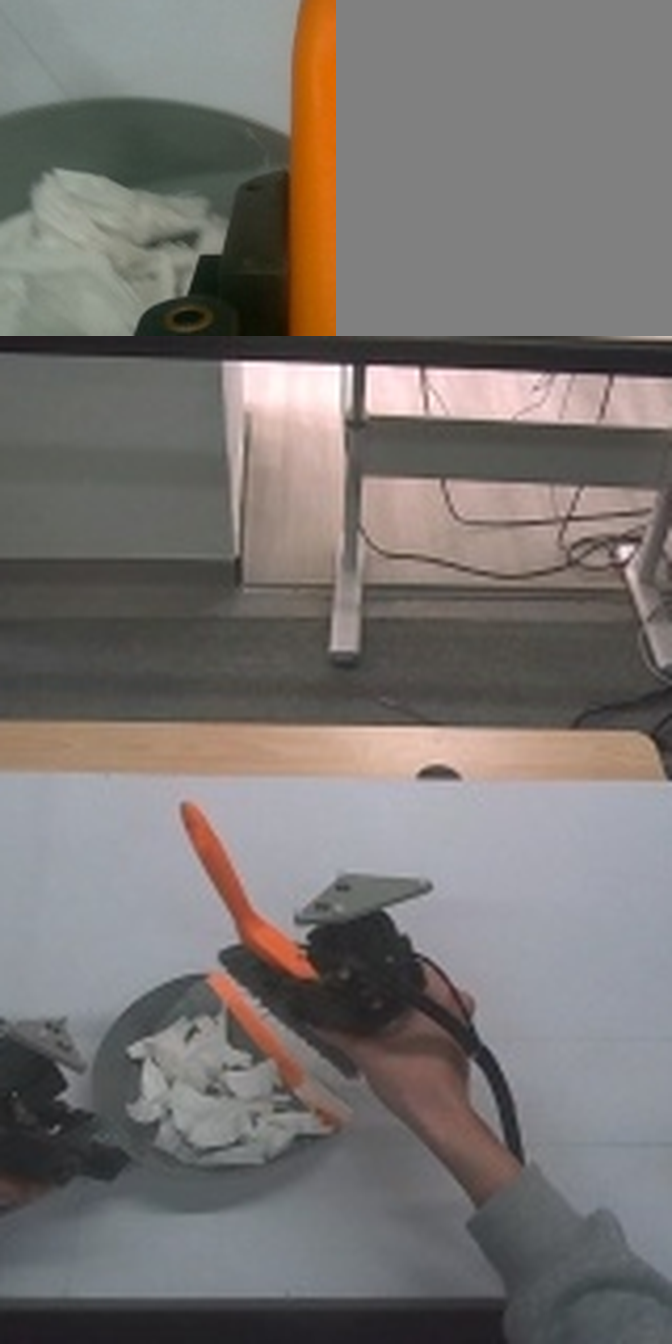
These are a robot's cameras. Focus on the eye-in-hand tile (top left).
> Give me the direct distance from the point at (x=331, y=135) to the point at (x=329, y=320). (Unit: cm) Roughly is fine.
3
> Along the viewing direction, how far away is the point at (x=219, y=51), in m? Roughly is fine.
0.27
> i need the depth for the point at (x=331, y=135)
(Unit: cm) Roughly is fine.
8
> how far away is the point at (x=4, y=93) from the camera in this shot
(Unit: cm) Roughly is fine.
28
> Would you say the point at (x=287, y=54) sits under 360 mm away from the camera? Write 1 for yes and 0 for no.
1
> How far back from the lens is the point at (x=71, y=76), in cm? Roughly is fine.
28
